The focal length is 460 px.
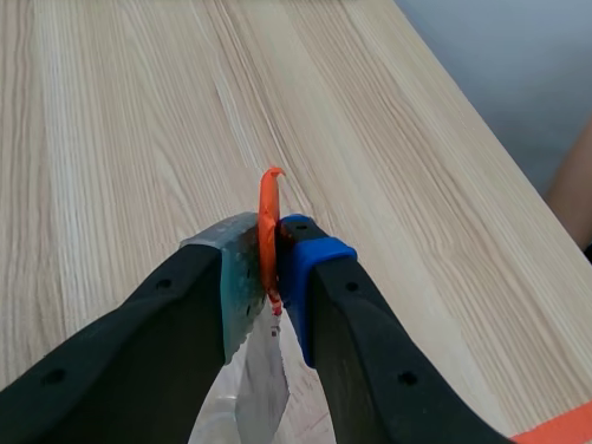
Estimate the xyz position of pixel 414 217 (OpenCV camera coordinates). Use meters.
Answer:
(0.096, -0.003, 0.374)

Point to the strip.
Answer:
[264,394]

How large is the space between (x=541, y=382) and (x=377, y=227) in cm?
15.9

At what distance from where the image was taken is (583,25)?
0.587 m

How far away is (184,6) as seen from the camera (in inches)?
18.87

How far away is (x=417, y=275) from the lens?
34.2 cm

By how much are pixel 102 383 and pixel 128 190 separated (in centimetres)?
29.6

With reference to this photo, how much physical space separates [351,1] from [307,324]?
0.527m

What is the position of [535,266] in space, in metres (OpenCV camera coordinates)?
(0.195, 0.036, 0.366)

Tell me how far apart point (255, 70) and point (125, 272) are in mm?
237

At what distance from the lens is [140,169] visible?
353 millimetres

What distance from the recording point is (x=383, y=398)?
6.2 centimetres

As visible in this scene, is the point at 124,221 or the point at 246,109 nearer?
the point at 124,221

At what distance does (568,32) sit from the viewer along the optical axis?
60.0 cm

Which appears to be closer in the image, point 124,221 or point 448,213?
point 124,221

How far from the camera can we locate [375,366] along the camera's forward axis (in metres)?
0.068

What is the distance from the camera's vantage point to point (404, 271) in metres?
0.342

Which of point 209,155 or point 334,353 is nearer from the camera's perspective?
point 334,353
